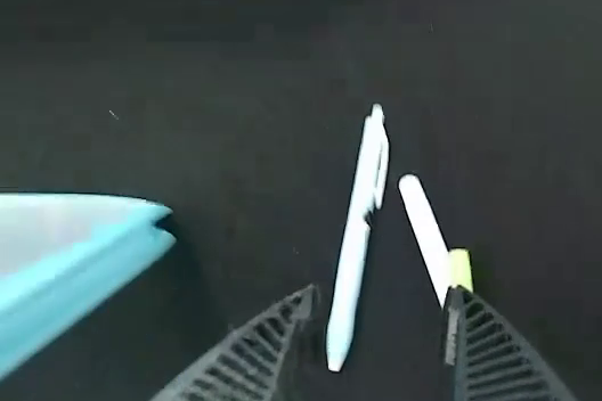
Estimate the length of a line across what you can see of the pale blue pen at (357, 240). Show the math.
Actual size ≈ 14.1 cm
Endpoints: (334, 370), (382, 111)
Size in pixels = √((382 - 334)² + (370 - 111)²) = 263 px
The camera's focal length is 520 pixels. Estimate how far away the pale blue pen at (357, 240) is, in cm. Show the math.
Distance from the camera = focal length × actual size / size in pixels = 520 × 14.1 / 263 = 27.9 cm
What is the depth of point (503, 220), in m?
0.263
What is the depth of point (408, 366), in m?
0.237
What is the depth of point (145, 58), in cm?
31.0
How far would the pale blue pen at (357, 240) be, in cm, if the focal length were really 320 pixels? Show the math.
Distance from the camera = focal length × actual size / size in pixels = 320 × 14.1 / 263 = 17.2 cm
